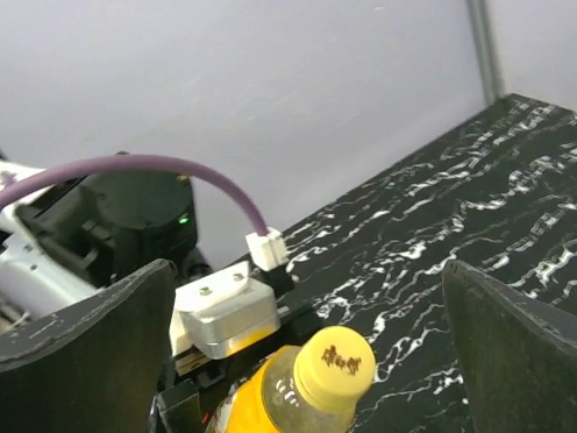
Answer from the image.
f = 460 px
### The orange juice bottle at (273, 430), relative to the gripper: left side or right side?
left

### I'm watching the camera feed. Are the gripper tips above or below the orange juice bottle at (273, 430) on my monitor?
above

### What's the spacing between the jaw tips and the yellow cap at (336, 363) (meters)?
0.053

